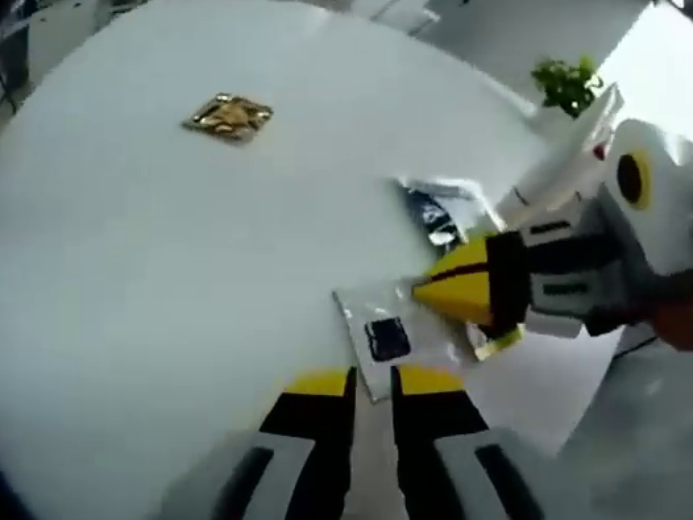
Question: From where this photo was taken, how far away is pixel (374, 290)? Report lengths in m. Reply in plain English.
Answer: The estimated depth of pixel (374, 290) from the camera is 0.161 metres.

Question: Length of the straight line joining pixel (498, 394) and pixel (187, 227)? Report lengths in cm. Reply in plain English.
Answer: Pixel (498, 394) and pixel (187, 227) sit about 21.7 centimetres from each other.

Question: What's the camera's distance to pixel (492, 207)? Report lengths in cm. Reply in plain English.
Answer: Pixel (492, 207) sits 26.1 centimetres from the camera.

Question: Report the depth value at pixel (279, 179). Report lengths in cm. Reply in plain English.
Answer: Seen from the camera, pixel (279, 179) lies at a depth of 18.1 centimetres.

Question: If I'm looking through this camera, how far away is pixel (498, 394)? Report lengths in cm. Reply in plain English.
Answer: Along the camera's viewing axis, pixel (498, 394) is 14.8 centimetres out.

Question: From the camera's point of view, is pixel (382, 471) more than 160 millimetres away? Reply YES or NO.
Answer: NO

